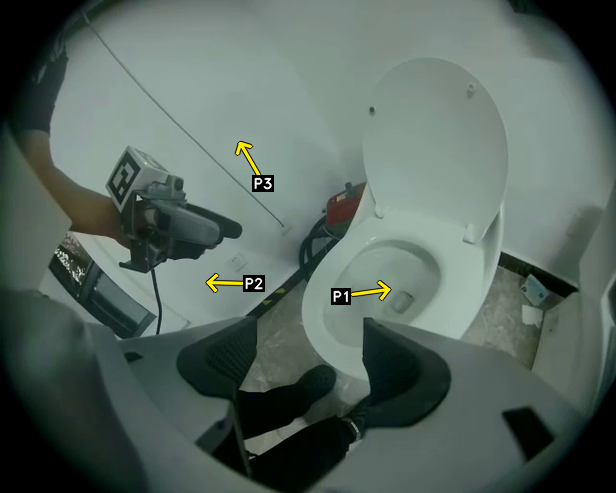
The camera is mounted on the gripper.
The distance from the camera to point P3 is 59.2 cm.
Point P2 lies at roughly 70.6 cm from the camera.
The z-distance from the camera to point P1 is 48.4 cm.
